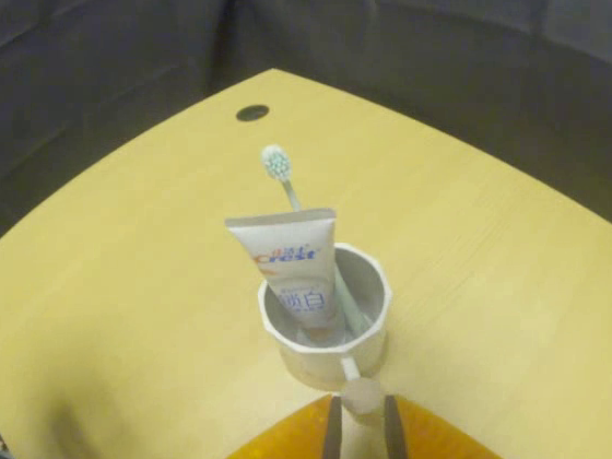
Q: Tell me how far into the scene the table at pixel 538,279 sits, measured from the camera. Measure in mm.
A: 338 mm
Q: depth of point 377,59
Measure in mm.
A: 580 mm
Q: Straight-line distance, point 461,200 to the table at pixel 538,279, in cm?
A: 15.4 cm
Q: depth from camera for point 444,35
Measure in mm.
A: 444 mm
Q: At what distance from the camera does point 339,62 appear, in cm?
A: 64.6 cm
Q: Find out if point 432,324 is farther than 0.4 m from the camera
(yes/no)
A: no
